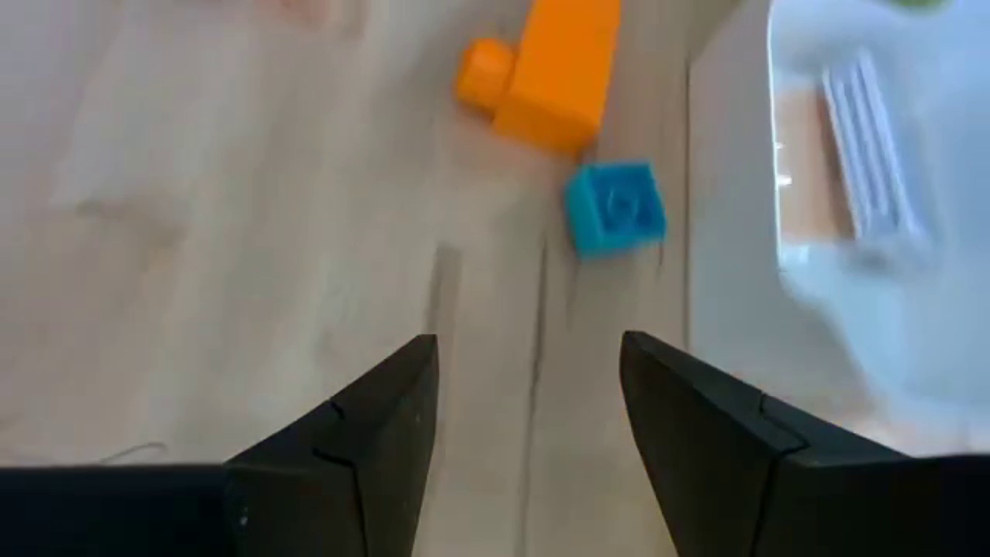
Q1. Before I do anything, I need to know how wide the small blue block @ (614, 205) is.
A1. Roughly 3.8 cm

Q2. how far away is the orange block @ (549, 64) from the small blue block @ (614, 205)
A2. Roughly 6.0 cm

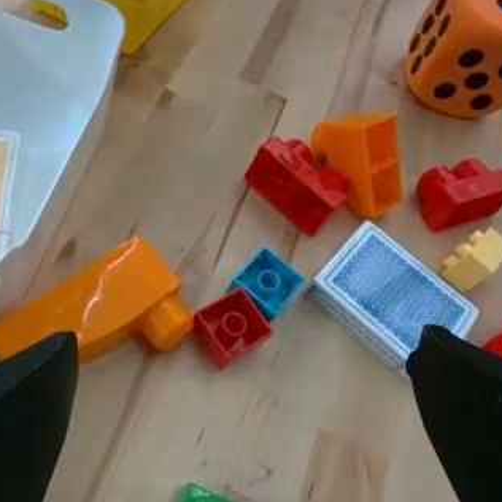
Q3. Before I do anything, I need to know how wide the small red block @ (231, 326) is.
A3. Roughly 3.8 cm

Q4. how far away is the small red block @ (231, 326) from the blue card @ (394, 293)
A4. Roughly 10.7 cm

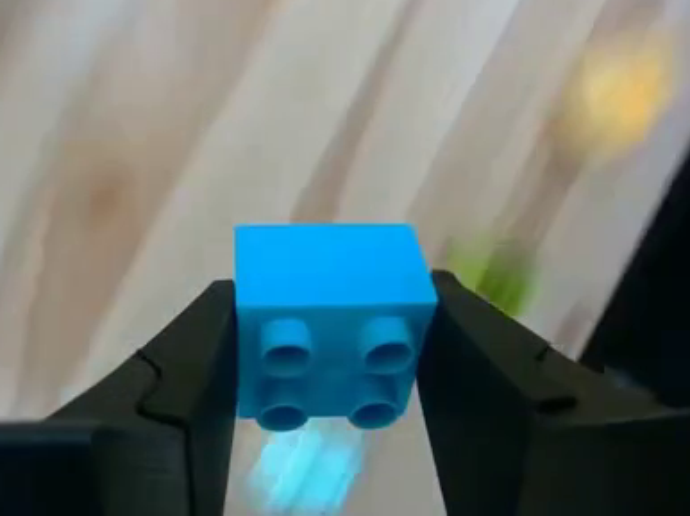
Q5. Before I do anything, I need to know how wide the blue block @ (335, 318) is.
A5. Roughly 2.9 cm

